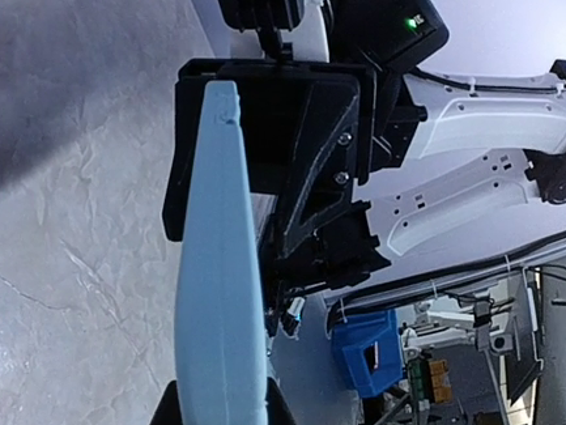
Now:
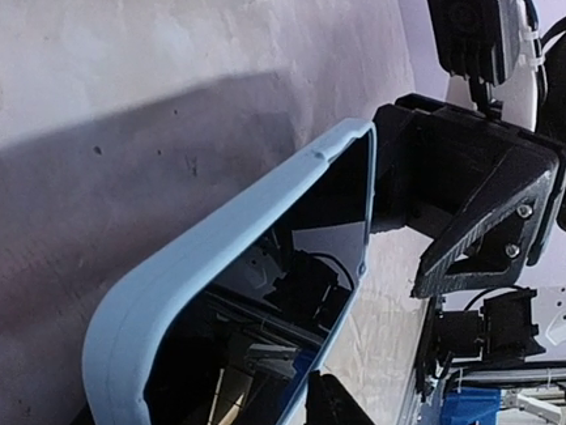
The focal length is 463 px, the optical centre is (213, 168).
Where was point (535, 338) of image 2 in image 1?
[376, 249]
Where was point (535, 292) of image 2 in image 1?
[368, 204]
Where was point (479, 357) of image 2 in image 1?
[325, 280]
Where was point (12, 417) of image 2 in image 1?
out of view
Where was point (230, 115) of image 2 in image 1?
out of view
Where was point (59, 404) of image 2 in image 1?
out of view
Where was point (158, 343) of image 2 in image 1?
out of view
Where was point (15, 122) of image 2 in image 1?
out of view
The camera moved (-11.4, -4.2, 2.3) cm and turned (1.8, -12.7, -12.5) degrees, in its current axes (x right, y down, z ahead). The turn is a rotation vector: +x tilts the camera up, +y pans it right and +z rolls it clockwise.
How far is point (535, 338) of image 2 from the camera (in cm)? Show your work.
In image 1: (376, 249)
Lens distortion: too large to triangulate
Depth ≈ 42.5 cm
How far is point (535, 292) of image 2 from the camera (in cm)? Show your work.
In image 1: (368, 204)
Lens distortion: too large to triangulate
Depth ≈ 45.4 cm
